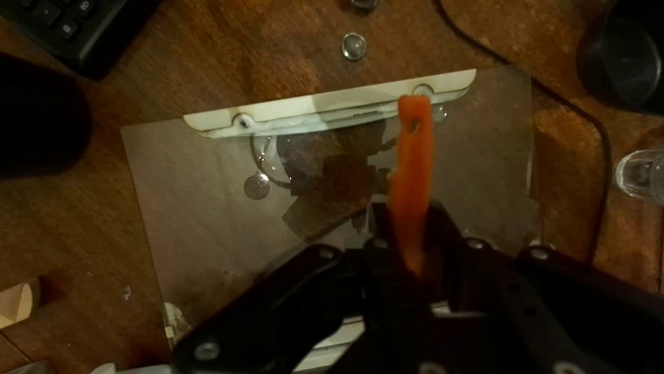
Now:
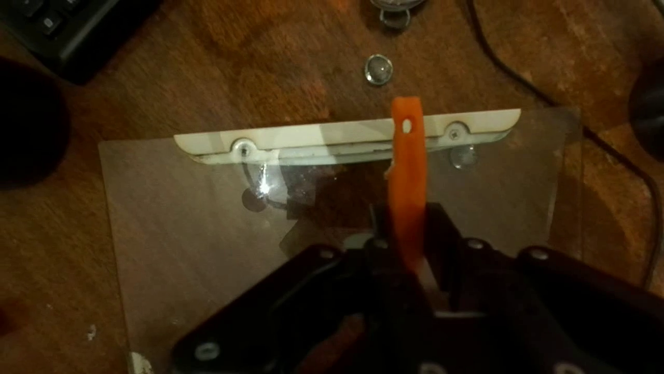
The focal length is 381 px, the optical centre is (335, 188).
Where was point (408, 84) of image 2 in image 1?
[381, 56]
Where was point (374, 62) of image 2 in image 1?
[349, 39]
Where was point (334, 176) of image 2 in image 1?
[322, 141]
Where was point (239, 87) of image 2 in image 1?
[234, 71]
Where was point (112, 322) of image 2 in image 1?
[144, 283]
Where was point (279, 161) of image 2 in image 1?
[274, 131]
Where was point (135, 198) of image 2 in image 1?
[155, 173]
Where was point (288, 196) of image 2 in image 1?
[284, 160]
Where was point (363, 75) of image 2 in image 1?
[341, 52]
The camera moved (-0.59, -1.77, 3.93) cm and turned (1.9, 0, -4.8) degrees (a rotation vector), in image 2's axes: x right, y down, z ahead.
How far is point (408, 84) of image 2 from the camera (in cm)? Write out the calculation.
Match in image 1: (381, 56)
Lens distortion: small
With the camera's turn undone = (381, 56) rotated by (-1.9, 0, 4.8) degrees = (391, 74)
Parallax in x = 391 - 408 = -17 px
Pixels from centre = 391 - 335 = 56 px
Depth = (focal length * move right - pixels from centre * move ahead) / parallax = (381 * (-0.59) - 56 * 3.93) / (-17) = (-224.79 - 220.08) / (-17) = -444.87 / (-17) = 26.2 cm
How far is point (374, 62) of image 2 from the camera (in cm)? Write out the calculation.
Match in image 1: (349, 39)
Lens distortion: small
With the camera's turn undone = (349, 39) rotated by (-1.9, 0, 4.8) degrees = (361, 55)
Parallax in x = 361 - 374 = -13 px
Pixels from centre = 361 - 335 = 26 px
Depth = (focal length * move right - pixels from centre * move ahead) / parallax = (381 * (-0.59) - 26 * 3.93) / (-13) = (-224.79 - 102.18) / (-13) = -326.97 / (-13) = 25.2 cm
